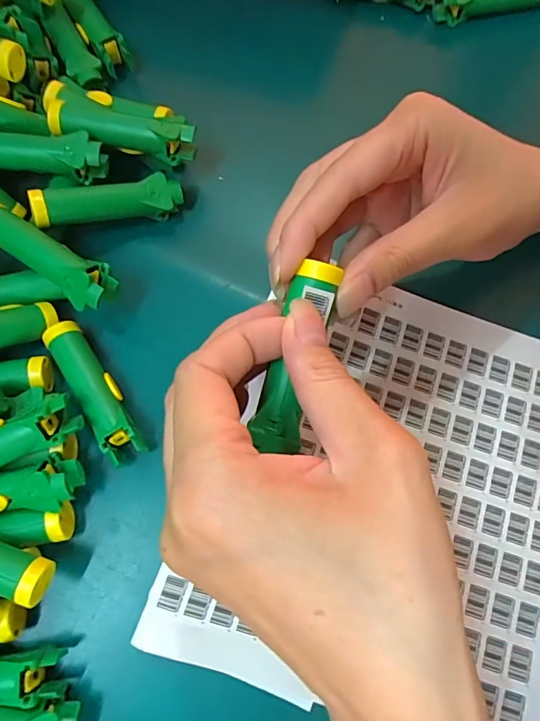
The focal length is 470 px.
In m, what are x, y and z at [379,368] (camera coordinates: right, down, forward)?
(0.060, 0.004, 0.257)

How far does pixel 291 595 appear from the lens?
115 millimetres

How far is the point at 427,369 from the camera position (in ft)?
0.85

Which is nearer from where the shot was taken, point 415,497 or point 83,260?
point 415,497

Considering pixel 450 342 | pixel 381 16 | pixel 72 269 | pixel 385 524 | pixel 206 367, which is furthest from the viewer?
pixel 381 16

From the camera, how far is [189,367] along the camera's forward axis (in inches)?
5.81

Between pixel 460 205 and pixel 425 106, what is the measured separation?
0.04m

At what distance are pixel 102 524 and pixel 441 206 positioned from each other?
0.22m

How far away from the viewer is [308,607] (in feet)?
0.38

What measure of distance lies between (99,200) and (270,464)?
196mm

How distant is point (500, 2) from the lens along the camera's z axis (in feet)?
1.07

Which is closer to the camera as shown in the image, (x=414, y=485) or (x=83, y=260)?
(x=414, y=485)

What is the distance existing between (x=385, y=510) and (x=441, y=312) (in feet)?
0.57

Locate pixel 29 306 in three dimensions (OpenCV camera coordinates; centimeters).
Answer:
(-12.8, -2.9, 25.0)

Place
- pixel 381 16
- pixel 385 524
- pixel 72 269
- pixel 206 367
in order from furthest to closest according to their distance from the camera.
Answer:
pixel 381 16
pixel 72 269
pixel 206 367
pixel 385 524

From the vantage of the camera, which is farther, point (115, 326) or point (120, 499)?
point (115, 326)

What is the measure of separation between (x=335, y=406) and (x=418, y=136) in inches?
4.33

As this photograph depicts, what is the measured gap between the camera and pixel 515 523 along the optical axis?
0.24 m

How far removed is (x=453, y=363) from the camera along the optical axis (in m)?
0.26

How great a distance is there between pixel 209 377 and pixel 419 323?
160 millimetres

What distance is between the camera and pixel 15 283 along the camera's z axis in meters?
0.25

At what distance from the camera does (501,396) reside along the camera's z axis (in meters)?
0.26

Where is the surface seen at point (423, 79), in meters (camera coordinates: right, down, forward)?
(0.122, -0.223, 0.375)
